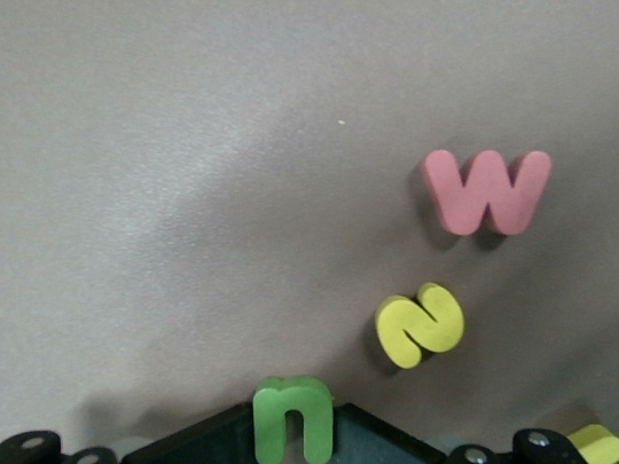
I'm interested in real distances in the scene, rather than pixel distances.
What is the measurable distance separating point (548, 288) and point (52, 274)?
149 mm

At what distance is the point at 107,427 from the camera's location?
5.34 inches

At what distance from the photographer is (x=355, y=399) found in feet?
0.45

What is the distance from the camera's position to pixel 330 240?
0.13m

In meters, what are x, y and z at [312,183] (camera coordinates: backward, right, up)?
(-0.131, 0.001, 0.014)

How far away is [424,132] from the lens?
0.425ft

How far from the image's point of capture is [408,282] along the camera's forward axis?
13.2cm

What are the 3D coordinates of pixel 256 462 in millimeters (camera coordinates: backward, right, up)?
(-134, -16, -70)

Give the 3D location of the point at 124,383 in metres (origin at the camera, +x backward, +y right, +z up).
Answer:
(-0.135, -0.056, -0.046)

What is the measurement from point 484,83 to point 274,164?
66mm

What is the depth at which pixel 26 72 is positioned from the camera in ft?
0.42

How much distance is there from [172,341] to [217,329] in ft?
0.05

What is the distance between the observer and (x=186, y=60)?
12.9cm

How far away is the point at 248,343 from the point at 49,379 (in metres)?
0.06

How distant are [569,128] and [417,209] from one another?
0.05 metres

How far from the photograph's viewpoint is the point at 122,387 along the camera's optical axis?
135mm

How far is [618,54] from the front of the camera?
0.419ft
